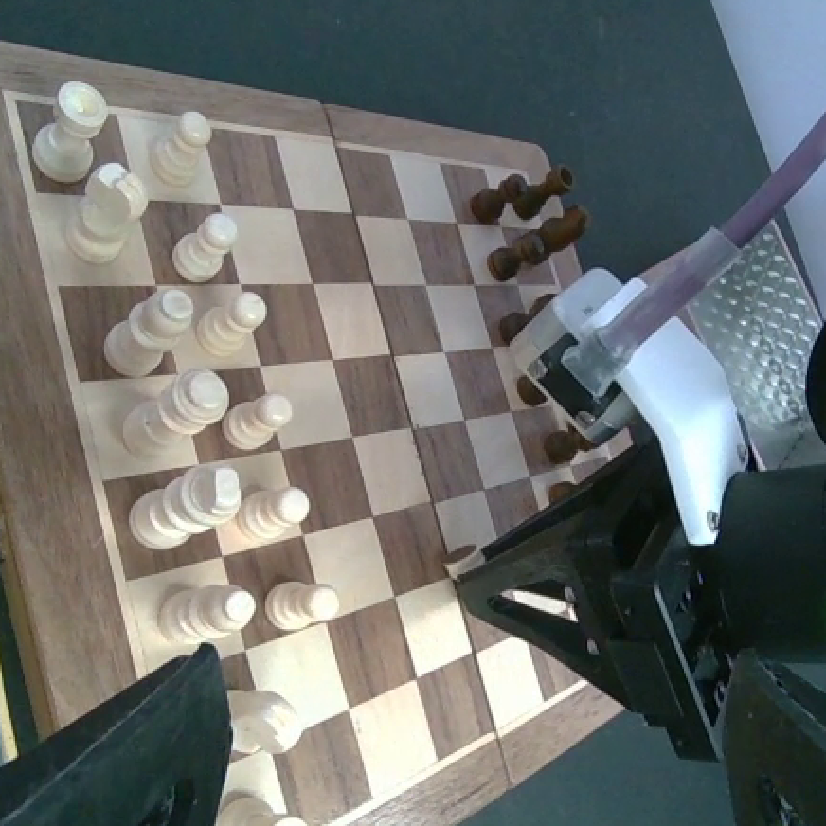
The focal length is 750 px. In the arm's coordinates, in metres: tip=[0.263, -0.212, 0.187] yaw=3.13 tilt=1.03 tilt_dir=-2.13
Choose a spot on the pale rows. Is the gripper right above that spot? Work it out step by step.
Pale rows: at (171, 419)
Spot straight below the gripper: (117, 714)
Gap right in the image ≈ -0.009 m, ignoring height (the point only appears right of the landing spot because of the viewpoint)
Gap up in the image ≈ 0.076 m
Image right, in the arm's axes = (cos(yaw), sin(yaw)) = (cos(3.13), sin(3.13)) = (-1.000, 0.012)
Image up, in the arm's axes = (-sin(yaw), cos(yaw)) = (-0.012, -1.000)
Move = gap right * image right + gap up * image up = -0.009 * (-1.000, 0.012) + 0.076 * (-0.012, -1.000) = (0.008, -0.076) m
Goal = tip + move = (0.263, -0.212) + (0.008, -0.076) = (0.271, -0.288) m
Length of the move = sqrt(0.008^2 + (-0.076)^2) = 0.076 m
Lined up (within 0.02 m)? 0.076 >= 0.02, so no
